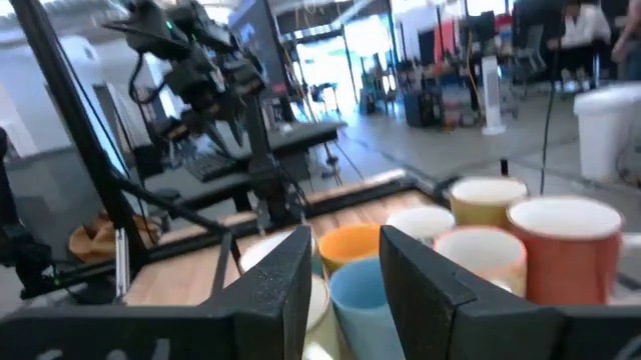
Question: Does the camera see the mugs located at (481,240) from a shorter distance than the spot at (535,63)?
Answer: yep

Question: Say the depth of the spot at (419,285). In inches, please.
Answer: 2.9

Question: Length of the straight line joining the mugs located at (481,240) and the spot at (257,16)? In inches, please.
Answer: 43.5

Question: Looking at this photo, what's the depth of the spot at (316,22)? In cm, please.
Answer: 527.4

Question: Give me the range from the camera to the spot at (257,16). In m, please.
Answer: 1.151

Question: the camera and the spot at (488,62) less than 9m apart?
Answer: yep

